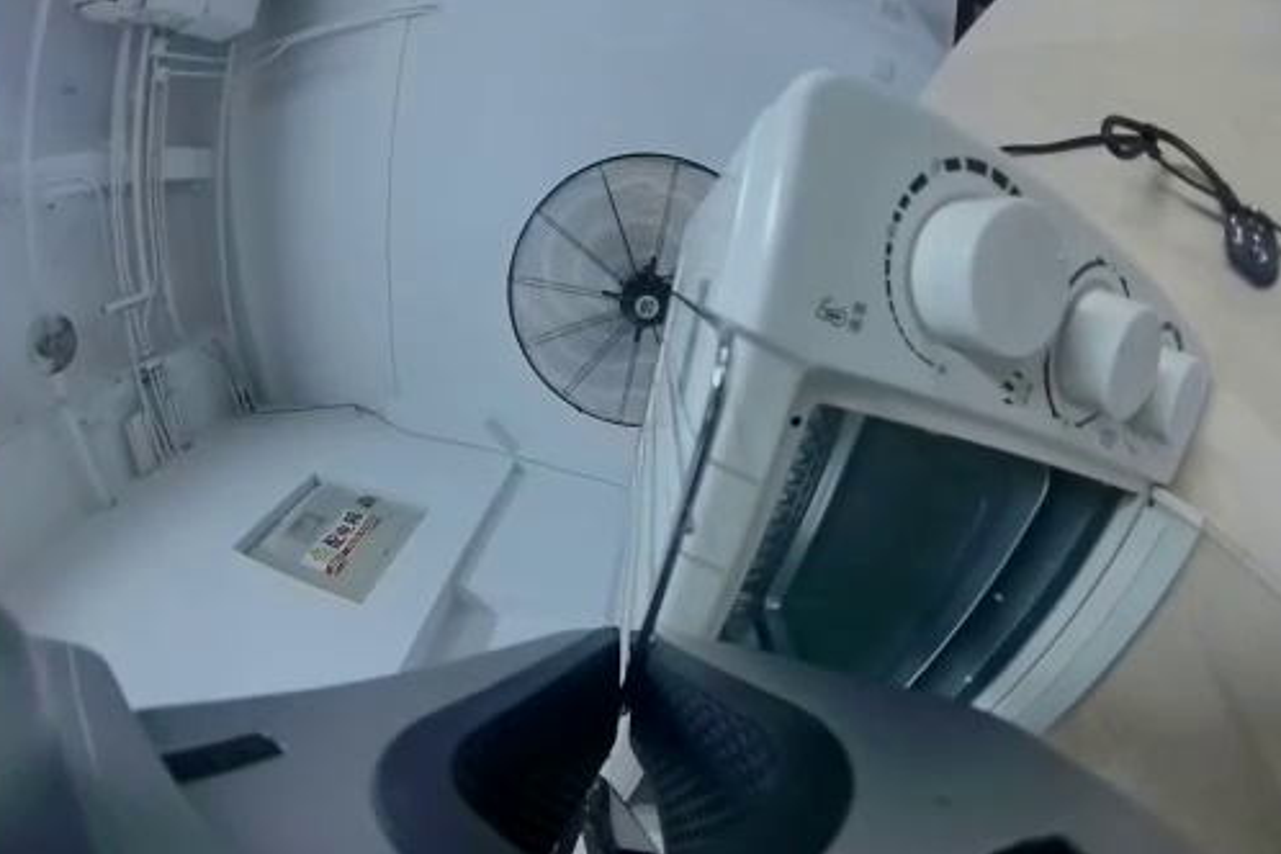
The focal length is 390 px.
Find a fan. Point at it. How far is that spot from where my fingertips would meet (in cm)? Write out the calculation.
Where the fingertips would meet: at (599, 613), depth ≈ 10.7 cm
Fan: at (598, 255), depth ≈ 100.1 cm
Forward = object depth - fingertip depth = 100.1 - 10.7 = 89.4 cm
Right of the fingertips ≈ -6.2 cm
Down from the fingertips ≈ -53.2 cm
Distance = √(forward² + right² + down²) = √(89.4² + (-6.2)² + (-53.2)²) = 104.2 cm
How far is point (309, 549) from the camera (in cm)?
109.0
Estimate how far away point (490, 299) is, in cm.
145.5
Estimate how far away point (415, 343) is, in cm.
156.1
